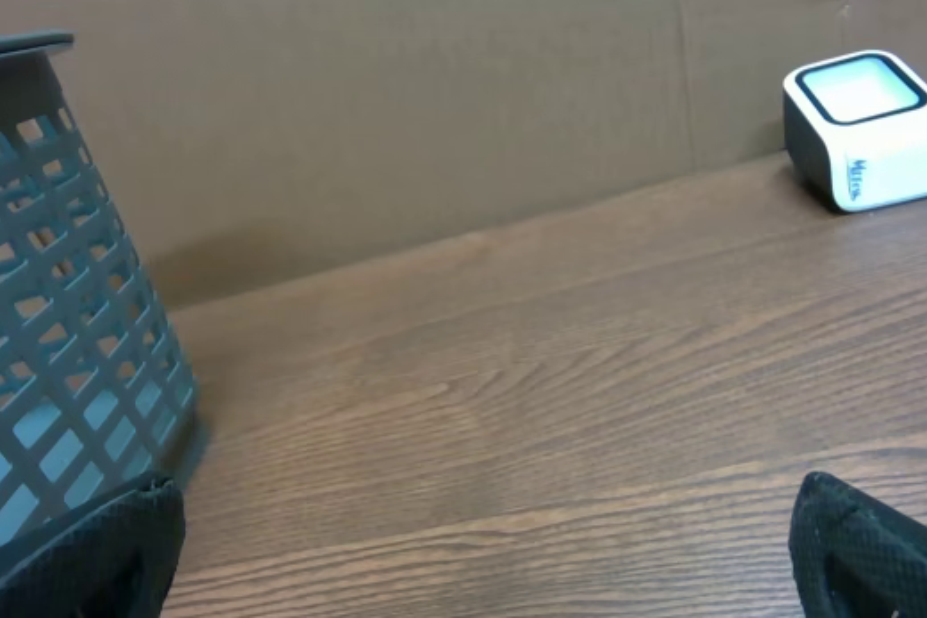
For the next grasp on the grey basket at [52, 385], shift left or shift right?

Left

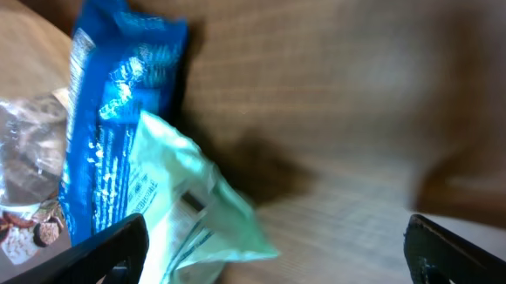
For the next grasp on the green packet at [204, 231], shift left or shift right?

Left

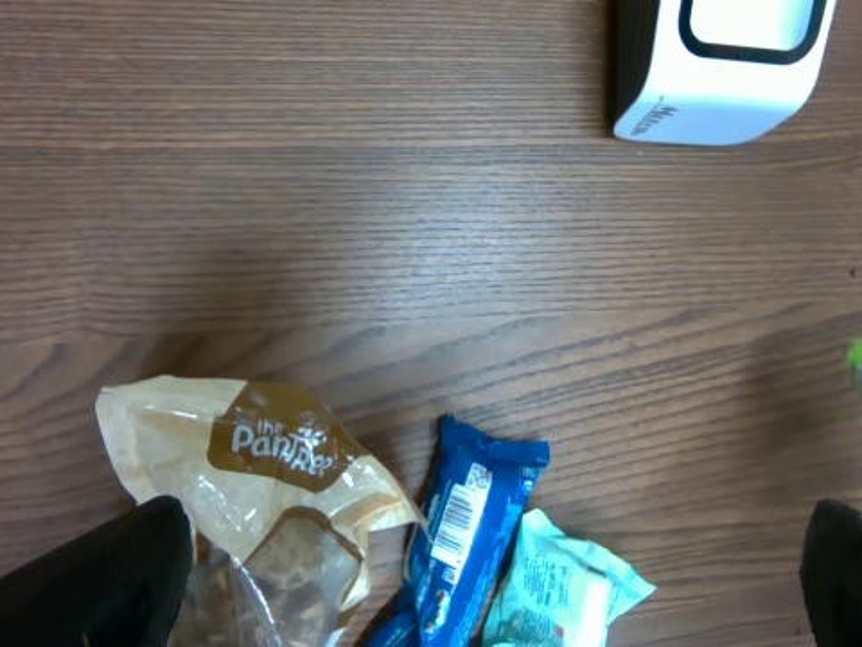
For the next grasp on the green packet at [571, 586], shift left or shift right?

Right

